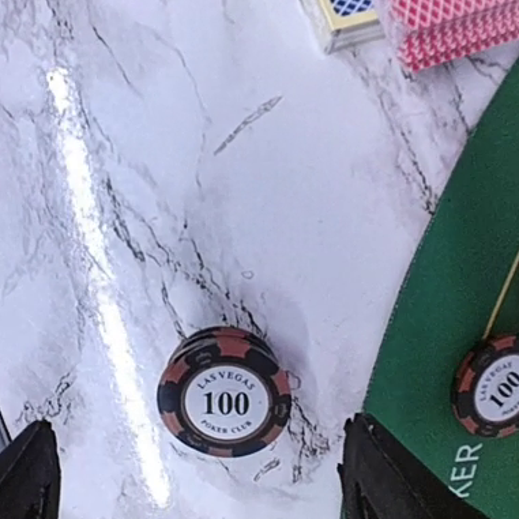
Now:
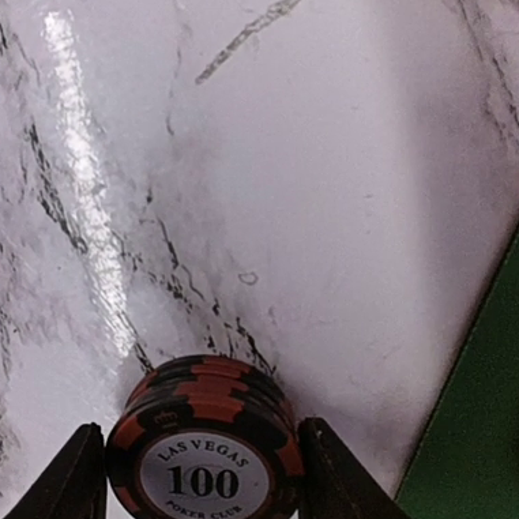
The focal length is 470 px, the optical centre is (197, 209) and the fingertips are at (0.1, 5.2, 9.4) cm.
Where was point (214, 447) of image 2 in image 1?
[233, 376]
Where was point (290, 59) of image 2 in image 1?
[272, 138]
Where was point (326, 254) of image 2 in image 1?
[296, 258]
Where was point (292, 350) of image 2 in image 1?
[277, 322]
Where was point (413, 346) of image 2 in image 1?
[357, 318]
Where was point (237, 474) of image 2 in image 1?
[248, 395]
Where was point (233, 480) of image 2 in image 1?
[245, 400]
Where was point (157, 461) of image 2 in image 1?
[196, 389]
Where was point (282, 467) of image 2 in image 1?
[276, 389]
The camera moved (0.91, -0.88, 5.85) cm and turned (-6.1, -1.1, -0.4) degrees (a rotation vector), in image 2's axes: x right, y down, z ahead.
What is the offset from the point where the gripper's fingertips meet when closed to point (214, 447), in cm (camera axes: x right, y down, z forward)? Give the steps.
Match in image 1: (233, 376)
Lens distortion: too large to triangulate
Depth ≈ 8.0 cm
Right of the camera ≈ 0.3 cm
Down from the camera ≈ 4.4 cm
From the fingertips = (right, down, depth) - fingertips = (0.3, 4.4, 8.0) - (0.1, 5.2, 9.4) = (0.2, -0.8, -1.4) cm
Would the fingertips close on that exact spot? maybe
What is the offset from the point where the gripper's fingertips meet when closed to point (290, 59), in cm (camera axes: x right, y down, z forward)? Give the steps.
Match in image 1: (272, 138)
Lens distortion: too large to triangulate
Depth ≈ 8.8 cm
Right of the camera ≈ 1.8 cm
Down from the camera ≈ -3.0 cm
From the fingertips = (right, down, depth) - fingertips = (1.8, -3.0, 8.8) - (0.1, 5.2, 9.4) = (1.7, -8.2, -0.6) cm
Would the fingertips close on that exact spot? no
